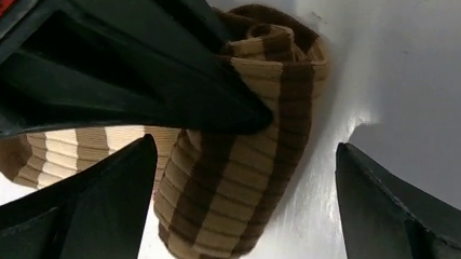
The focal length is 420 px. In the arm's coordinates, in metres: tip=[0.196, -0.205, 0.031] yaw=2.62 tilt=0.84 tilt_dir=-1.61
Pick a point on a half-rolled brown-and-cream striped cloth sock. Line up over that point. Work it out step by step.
Half-rolled brown-and-cream striped cloth sock: at (242, 194)
Spot straight below the gripper: (245, 150)
Offset right in the image ≈ 0.000 m
Offset up in the image ≈ -0.016 m
Image right, in the arm's axes = (cos(yaw), sin(yaw)) = (cos(2.62), sin(2.62)) = (-0.867, 0.498)
Image up, in the arm's axes = (-sin(yaw), cos(yaw)) = (-0.498, -0.867)
Move = offset right × image right + offset up × image up = 0.000 × (-0.867, 0.498) + (-0.016) × (-0.498, -0.867) = (0.008, 0.014) m
Goal = tip + move = (0.196, -0.205) + (0.008, 0.014) = (0.204, -0.191) m
Length of the move = √(0.008² + 0.014²) = 0.016 m
Already lined up (within 0.02 m)? 0.016 < 0.02, so yes
